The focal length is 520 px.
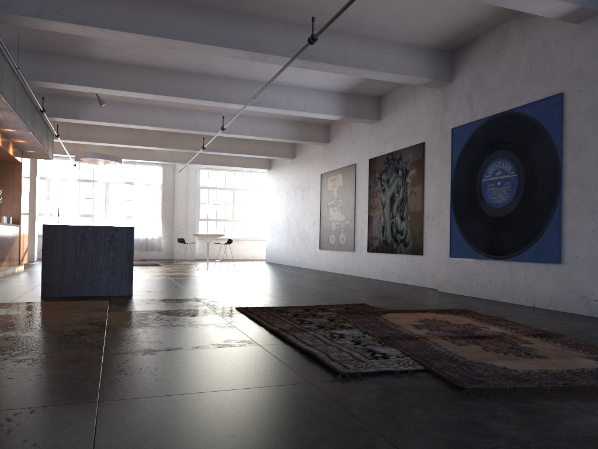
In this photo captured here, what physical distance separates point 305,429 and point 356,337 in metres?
2.08

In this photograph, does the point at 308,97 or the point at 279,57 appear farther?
the point at 308,97

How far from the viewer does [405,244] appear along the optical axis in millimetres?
10207

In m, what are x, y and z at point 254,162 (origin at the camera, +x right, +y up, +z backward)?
(-2.47, 2.72, -19.15)

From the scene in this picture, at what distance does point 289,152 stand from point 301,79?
21.4ft

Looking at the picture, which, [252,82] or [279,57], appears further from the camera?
[252,82]

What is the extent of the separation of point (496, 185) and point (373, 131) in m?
4.64

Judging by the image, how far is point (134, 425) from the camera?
7.23 ft

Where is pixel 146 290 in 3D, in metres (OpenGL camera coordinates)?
(-2.70, -0.84, -8.01)

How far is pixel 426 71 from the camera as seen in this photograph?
8.38 meters

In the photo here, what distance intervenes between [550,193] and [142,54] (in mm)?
6942

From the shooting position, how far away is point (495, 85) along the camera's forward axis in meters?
7.55

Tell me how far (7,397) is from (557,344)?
372 cm

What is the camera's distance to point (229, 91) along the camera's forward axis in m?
10.1

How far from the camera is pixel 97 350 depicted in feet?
12.0

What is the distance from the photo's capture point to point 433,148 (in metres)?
9.40

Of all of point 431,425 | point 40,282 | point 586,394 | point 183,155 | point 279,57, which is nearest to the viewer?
point 431,425

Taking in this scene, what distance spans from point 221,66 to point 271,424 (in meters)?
8.38

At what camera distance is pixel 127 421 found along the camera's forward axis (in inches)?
89.0

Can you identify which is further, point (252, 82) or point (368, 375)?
point (252, 82)

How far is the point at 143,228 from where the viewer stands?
20.2 meters

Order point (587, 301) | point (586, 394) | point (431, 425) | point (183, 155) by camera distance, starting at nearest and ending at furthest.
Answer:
1. point (431, 425)
2. point (586, 394)
3. point (587, 301)
4. point (183, 155)

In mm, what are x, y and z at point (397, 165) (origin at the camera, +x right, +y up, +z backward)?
(1568, 1428, -10547)
